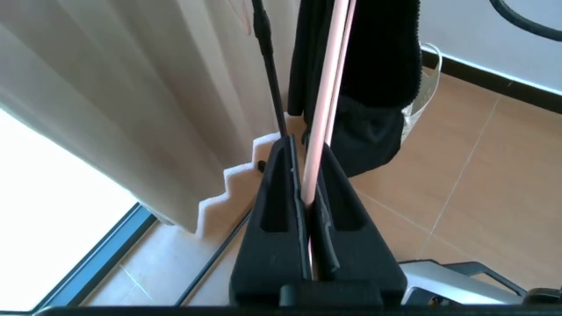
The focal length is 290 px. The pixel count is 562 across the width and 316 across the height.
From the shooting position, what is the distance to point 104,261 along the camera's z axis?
3.639 feet

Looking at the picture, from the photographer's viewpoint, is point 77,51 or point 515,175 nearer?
point 77,51

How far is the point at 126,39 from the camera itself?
2.145 ft

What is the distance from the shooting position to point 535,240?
1.021 m

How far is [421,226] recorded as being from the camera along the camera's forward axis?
110.4cm

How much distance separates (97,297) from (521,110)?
6.503 feet

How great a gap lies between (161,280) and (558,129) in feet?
5.829

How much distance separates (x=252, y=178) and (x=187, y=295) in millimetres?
530

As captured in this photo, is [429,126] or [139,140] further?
[429,126]

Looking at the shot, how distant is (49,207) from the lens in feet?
3.010

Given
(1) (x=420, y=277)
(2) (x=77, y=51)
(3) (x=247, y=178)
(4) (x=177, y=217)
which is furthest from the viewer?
(3) (x=247, y=178)

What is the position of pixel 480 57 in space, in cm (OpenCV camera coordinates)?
(92.9, -46.3, 130.1)

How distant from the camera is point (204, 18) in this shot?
2.527 ft

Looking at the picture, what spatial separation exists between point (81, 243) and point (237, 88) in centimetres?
84.7

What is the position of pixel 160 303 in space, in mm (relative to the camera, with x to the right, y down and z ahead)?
(-445, 547, 1069)

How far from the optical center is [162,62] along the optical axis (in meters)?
0.756

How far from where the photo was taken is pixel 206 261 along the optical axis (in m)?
1.126

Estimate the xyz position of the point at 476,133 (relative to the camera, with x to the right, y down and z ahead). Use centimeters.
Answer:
(89.1, -11.0, 127.6)

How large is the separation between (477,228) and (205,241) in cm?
105.4

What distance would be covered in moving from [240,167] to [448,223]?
0.885 m

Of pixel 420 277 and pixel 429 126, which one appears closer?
pixel 420 277

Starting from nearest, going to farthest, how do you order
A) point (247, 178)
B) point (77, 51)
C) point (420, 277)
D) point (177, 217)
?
point (77, 51)
point (420, 277)
point (177, 217)
point (247, 178)

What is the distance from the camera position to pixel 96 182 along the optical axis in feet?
3.315
